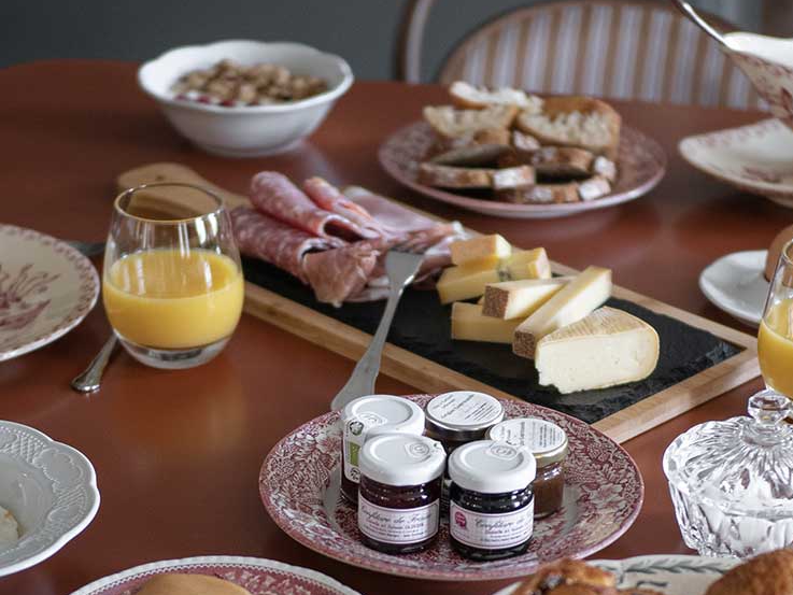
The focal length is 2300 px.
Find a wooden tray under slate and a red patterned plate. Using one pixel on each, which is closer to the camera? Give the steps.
Wooden tray under slate: pixel (494, 365), depth ~ 145.9 cm
Red patterned plate: pixel (555, 536), depth ~ 126.4 cm
Comparison: 126.4 < 145.9
Closer: red patterned plate
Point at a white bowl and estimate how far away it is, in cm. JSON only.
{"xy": [246, 121], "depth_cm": 174.6}
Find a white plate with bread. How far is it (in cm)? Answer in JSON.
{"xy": [522, 153], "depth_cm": 172.2}
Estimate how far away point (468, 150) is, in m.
1.729
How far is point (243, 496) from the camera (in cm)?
132.6
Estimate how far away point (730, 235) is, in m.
1.673
